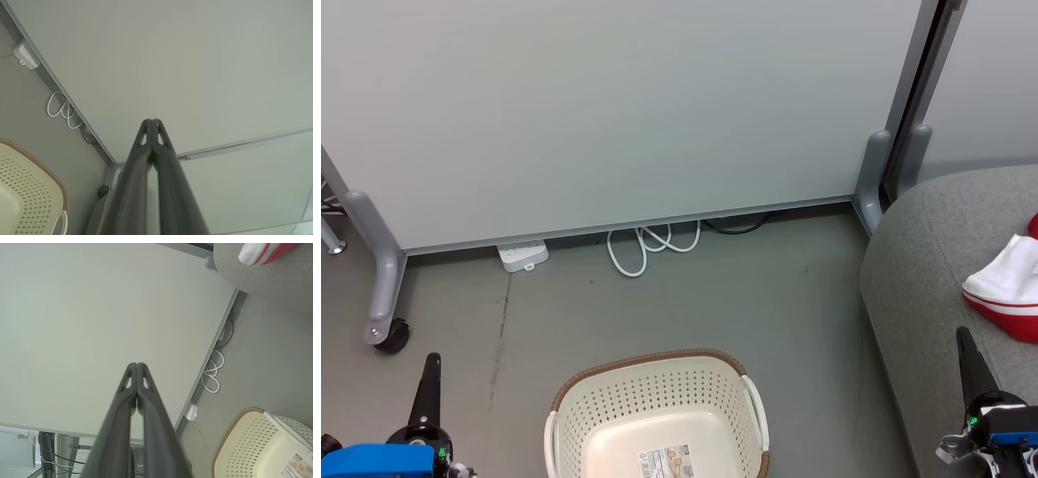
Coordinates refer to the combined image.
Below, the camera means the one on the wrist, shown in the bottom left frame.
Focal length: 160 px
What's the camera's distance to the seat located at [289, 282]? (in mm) 217 mm
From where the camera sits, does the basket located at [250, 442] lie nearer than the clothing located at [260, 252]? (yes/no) no
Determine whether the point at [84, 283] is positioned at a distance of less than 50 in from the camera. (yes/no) yes
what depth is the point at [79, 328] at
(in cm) 61.5 cm
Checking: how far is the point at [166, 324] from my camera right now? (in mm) 677 mm
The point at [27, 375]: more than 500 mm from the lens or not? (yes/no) yes
